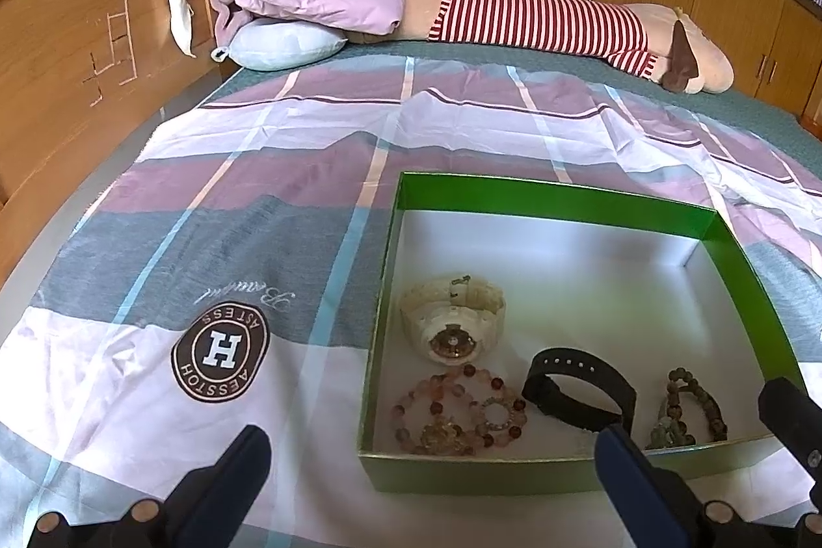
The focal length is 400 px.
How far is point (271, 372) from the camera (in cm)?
25.7
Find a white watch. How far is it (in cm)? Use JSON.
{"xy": [450, 316], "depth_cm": 24.1}
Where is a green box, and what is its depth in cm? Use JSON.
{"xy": [422, 193], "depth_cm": 29.5}
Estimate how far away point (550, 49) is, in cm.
78.5
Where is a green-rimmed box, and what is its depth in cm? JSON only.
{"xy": [646, 284], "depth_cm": 32.0}
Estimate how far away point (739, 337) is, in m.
0.25
